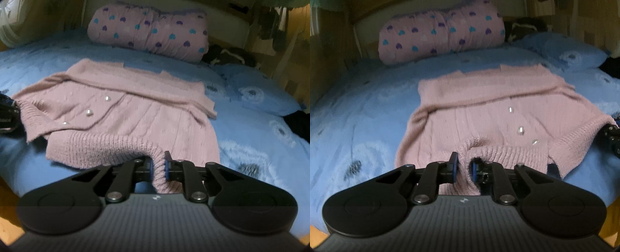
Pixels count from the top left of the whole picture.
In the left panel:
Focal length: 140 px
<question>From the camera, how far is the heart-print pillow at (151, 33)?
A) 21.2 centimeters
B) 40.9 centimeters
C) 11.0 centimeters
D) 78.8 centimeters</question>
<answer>D)</answer>
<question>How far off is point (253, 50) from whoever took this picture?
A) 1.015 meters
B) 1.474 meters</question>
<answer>A)</answer>
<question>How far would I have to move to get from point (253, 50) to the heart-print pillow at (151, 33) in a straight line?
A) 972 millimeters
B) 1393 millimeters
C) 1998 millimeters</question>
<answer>A)</answer>
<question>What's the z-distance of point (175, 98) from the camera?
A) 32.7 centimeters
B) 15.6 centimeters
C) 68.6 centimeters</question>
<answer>A)</answer>
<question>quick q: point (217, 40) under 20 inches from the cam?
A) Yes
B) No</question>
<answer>B)</answer>
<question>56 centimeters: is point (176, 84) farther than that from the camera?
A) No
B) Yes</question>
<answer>A)</answer>
